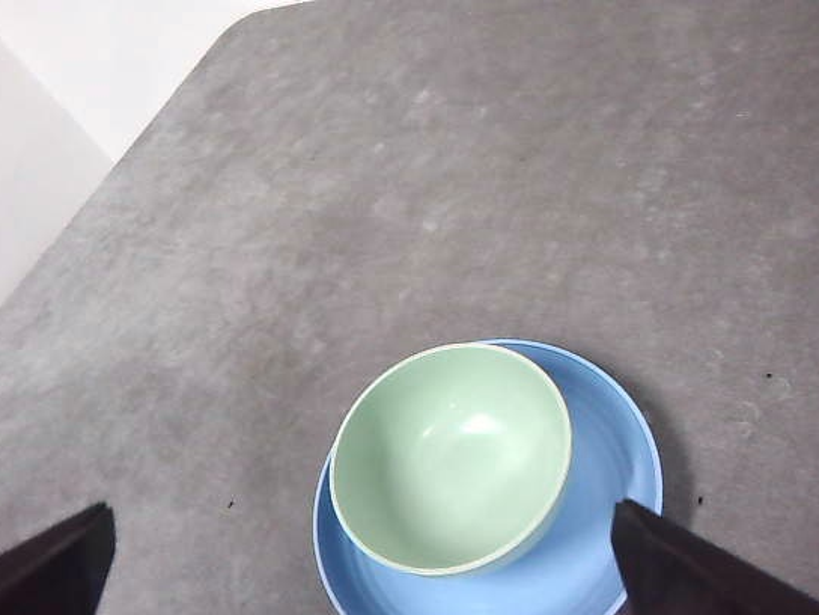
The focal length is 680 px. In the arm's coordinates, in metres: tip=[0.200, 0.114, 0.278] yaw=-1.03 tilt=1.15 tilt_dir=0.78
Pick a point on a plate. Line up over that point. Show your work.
Plate: at (599, 579)
Going straight down, the gripper lands: below the picture
Gap right in the picture ≈ 0.004 m
Gap up in the picture ≈ 0.086 m
Picture right, in the arm's axes = (cos(yaw), sin(yaw)) = (cos(-1.03), sin(-1.03)) = (0.515, -0.857)
Picture up, in the arm's axes = (-sin(yaw), cos(yaw)) = (0.857, 0.515)
Move = gap right · picture right + gap up · picture up = 0.004 · (0.515, -0.857) + 0.086 · (0.857, 0.515) = (0.076, 0.041) m
Target = tip + move = (0.200, 0.114) + (0.076, 0.041) = (0.276, 0.155) m
Length of the move = √(0.076² + 0.041²) = 0.086 m
Already lined up (within 0.02 m)? 0.086 ≥ 0.02, so no
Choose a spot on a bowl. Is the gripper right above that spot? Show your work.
Bowl: at (452, 457)
Going straight down, the gripper lands: below the picture
Gap right in the picture ≈ -0.064 m
Gap up in the picture ≈ 0.173 m
Picture right, in the arm's axes = (cos(yaw), sin(yaw)) = (cos(-1.03), sin(-1.03)) = (0.515, -0.857)
Picture up, in the arm's axes = (-sin(yaw), cos(yaw)) = (0.857, 0.515)
Move = gap right · picture right + gap up · picture up = -0.064 · (0.515, -0.857) + 0.173 · (0.857, 0.515) = (0.115, 0.144) m
Target = tip + move = (0.200, 0.114) + (0.115, 0.144) = (0.315, 0.258) m
Length of the move = √(0.115² + 0.144²) = 0.184 m
Lined up (within 0.02 m)? 0.184 ≥ 0.02, so no
